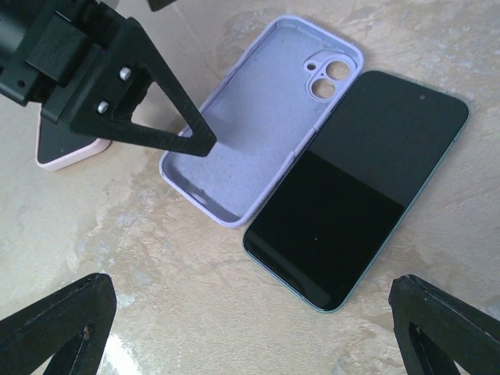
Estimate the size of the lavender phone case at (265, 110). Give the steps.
True span ≈ 15.8 cm
Edge pixels: (194, 203), (327, 32)
Span in pixels = sqrt((327 - 194)^2 + (203 - 32)^2) = 217 px
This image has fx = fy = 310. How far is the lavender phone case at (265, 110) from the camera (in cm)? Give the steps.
Distance = focal length * true span / span in pixels = 310 * 15.8 / 217 = 22.6 cm
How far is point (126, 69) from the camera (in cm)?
16.0
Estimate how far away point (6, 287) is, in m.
0.25
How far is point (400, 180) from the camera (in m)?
0.17
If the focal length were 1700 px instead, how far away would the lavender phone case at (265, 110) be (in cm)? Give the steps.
Distance = focal length * true span / span in pixels = 1700 * 15.8 / 217 = 123.8 cm
